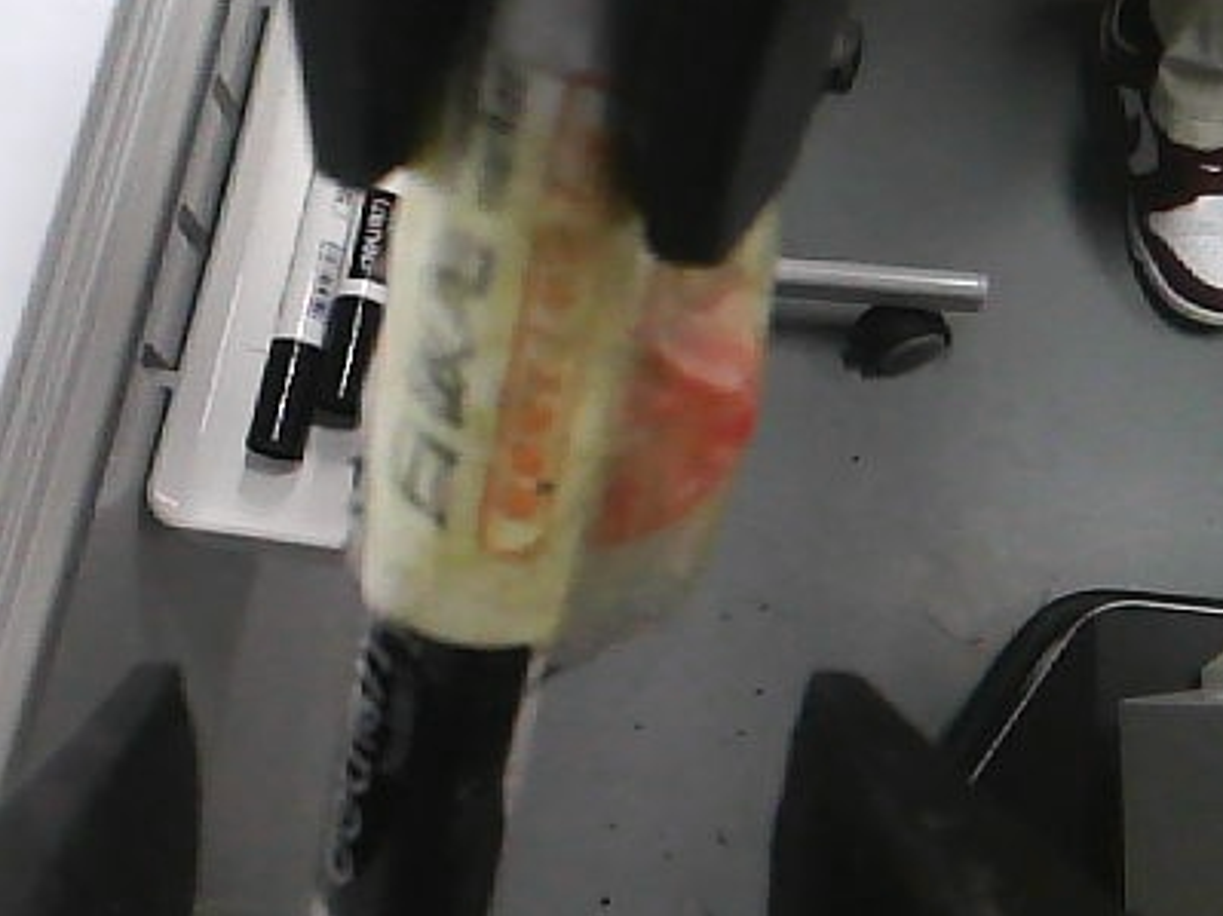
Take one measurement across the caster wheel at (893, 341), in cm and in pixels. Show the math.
Actual size ≈ 7.3 cm
Opposite edges: (847, 341), (951, 341)
Apparent size = 951 - 847 = 104 px
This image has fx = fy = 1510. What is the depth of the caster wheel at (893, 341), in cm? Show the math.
Distance from the camera = focal length × actual size / apparent size = 1510 × 7.3 / 104 = 106.0 cm
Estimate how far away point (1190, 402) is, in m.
1.083
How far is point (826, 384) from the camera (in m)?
1.115
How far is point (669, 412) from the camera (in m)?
0.105
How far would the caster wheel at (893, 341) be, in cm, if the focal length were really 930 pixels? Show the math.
Distance from the camera = focal length × actual size / apparent size = 930 × 7.3 / 104 = 65.3 cm
